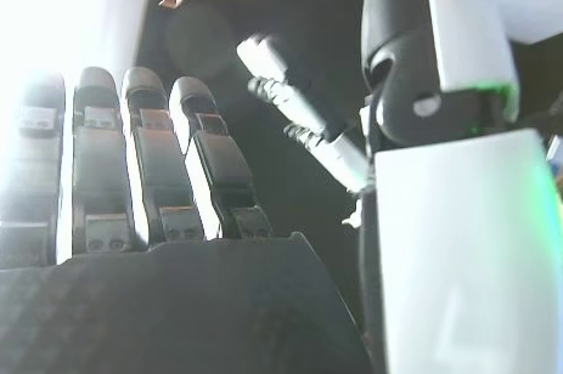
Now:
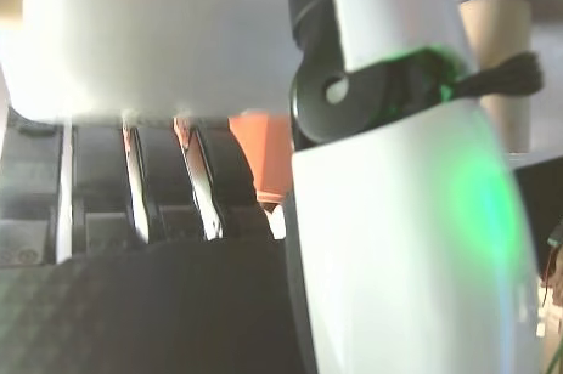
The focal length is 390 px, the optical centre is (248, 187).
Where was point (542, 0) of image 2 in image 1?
out of view
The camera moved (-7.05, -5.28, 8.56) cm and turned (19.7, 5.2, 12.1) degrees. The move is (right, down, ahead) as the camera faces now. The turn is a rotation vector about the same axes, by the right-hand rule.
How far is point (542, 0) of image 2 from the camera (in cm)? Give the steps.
Same point in image 1: out of view, so can't triangulate
Depth by eye ≈ 16.8 cm
